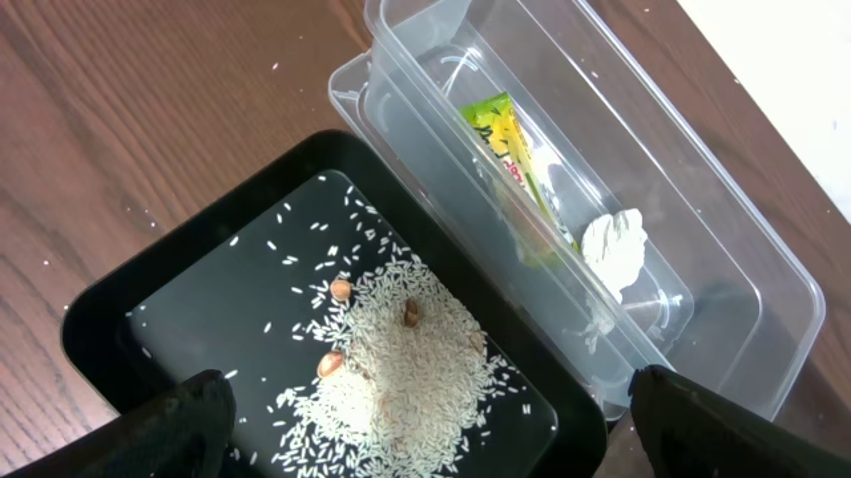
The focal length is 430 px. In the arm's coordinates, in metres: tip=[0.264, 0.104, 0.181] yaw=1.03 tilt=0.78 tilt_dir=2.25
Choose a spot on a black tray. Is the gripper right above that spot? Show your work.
Black tray: at (200, 290)
Where the gripper would land: (327, 370)
Offset right in the picture ≈ -0.080 m
Offset up in the picture ≈ 0.046 m
Picture right, in the arm's axes = (cos(yaw), sin(yaw)) = (cos(1.03), sin(1.03)) = (0.515, 0.857)
Picture up, in the arm's axes = (-sin(yaw), cos(yaw)) = (-0.857, 0.515)
Move = offset right × picture right + offset up × picture up = -0.080 × (0.515, 0.857) + 0.046 × (-0.857, 0.515) = (-0.081, -0.045) m
Goal = tip + move = (0.264, 0.104) + (-0.081, -0.045) = (0.183, 0.059) m
Length of the move = √((-0.081)² + (-0.045)²) = 0.093 m
Lined up (within 0.02 m)? 0.093 ≥ 0.02, so no
